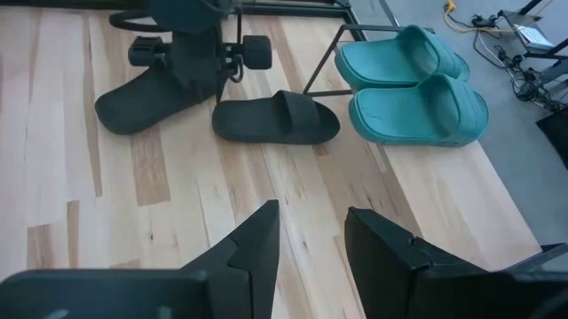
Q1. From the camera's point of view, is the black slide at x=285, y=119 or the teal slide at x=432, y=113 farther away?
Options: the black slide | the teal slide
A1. the black slide

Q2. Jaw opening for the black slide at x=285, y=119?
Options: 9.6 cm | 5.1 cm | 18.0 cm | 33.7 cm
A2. 9.6 cm

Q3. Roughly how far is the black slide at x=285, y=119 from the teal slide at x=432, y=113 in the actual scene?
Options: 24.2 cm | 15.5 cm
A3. 24.2 cm

